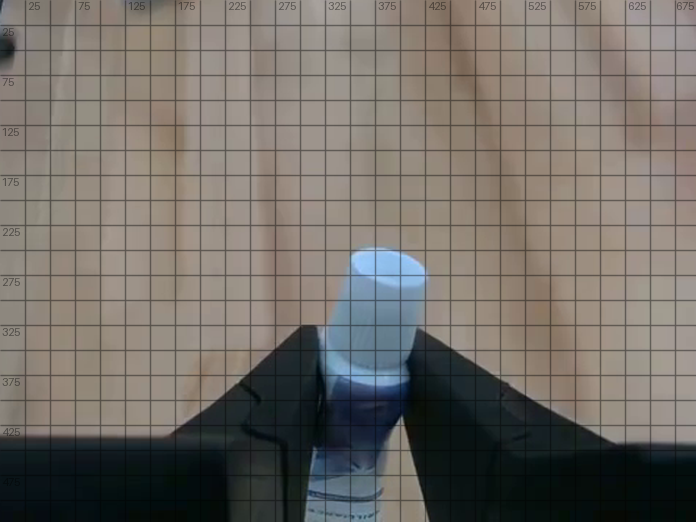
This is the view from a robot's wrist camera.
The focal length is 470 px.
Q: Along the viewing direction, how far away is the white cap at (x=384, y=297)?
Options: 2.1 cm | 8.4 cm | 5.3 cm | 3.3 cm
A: 8.4 cm
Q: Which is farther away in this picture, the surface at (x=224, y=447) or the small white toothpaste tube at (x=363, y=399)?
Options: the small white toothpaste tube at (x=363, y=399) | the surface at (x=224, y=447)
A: the small white toothpaste tube at (x=363, y=399)
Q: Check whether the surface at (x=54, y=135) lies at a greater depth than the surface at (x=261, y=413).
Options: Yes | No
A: Yes
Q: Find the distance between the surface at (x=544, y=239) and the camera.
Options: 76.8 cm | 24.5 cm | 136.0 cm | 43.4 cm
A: 24.5 cm
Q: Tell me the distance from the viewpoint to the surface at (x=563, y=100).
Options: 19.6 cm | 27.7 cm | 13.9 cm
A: 27.7 cm
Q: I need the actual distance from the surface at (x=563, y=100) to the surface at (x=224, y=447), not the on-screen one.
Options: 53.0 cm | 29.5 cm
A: 29.5 cm
